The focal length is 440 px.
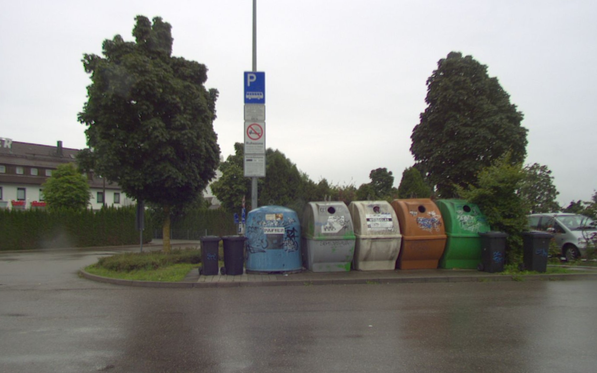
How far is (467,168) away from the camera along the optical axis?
49.0ft

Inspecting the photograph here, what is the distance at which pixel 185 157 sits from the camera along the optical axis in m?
13.6

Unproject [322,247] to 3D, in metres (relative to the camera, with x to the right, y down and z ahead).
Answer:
(0.55, 1.39, 10.15)

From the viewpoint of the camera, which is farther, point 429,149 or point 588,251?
point 429,149

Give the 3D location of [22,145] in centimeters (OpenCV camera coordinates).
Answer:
(-3679, -538, 5570)

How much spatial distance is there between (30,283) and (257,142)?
6.73 meters

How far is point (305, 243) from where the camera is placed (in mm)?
11189

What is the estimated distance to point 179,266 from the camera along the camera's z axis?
11.8 m

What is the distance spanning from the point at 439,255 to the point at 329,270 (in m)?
2.69

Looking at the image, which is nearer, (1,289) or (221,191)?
(1,289)

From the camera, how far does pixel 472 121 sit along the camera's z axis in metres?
15.0

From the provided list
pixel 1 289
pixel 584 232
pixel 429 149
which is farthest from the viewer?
pixel 429 149

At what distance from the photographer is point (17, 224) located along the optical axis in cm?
2973

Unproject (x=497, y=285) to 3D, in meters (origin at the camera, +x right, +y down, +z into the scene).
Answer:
(4.06, 1.98, 9.27)

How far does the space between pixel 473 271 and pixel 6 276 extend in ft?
40.7

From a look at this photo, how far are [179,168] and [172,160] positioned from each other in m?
0.36

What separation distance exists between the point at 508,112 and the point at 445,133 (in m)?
2.69

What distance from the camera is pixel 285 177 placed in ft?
40.6

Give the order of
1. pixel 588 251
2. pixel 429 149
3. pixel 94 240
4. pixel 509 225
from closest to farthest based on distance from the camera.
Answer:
1. pixel 509 225
2. pixel 588 251
3. pixel 429 149
4. pixel 94 240

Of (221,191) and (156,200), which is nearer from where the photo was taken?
(156,200)

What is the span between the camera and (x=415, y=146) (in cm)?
1644

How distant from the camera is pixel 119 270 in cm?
1119

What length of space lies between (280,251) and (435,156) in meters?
7.79
